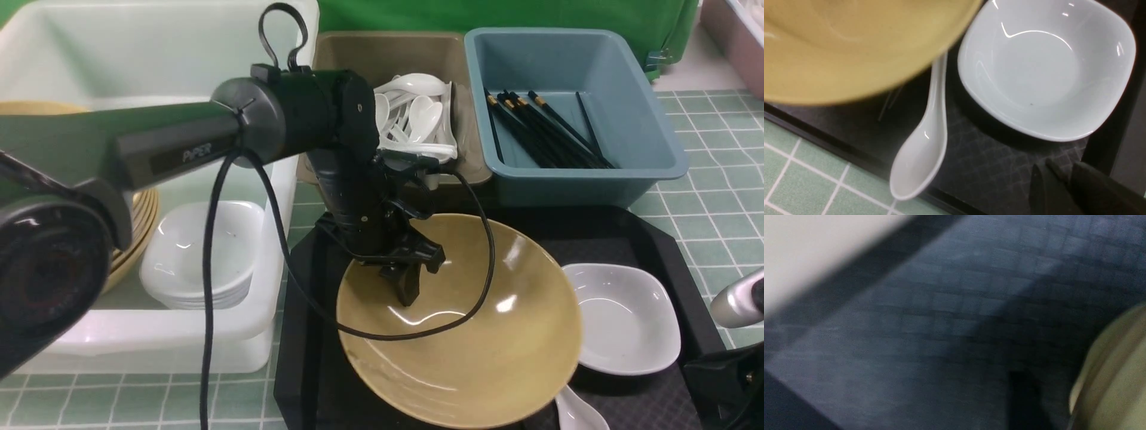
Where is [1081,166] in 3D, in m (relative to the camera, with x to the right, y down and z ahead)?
(0.045, 0.020, 0.102)

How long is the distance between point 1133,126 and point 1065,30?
10.0cm

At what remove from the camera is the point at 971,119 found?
23.9 centimetres

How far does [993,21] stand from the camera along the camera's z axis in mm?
237

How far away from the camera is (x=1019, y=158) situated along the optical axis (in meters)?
0.230

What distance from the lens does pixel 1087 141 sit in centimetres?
23.2

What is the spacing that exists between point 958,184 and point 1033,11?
166 mm

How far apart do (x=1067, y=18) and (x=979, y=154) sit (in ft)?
0.467

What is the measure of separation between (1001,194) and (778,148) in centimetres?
19.5

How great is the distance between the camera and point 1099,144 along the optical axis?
22.1 centimetres

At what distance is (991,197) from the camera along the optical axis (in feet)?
0.730

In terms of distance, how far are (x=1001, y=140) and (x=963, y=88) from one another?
0.057 metres

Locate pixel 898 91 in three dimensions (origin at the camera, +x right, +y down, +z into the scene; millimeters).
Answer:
(-56, -19, 245)

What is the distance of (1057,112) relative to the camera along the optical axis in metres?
0.228

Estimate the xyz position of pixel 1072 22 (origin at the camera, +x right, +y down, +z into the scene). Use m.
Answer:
(0.098, -0.079, 0.241)

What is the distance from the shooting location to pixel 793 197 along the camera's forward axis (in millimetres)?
225

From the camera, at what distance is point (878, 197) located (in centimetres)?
22.5

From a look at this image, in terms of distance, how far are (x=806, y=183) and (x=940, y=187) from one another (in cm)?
11.2
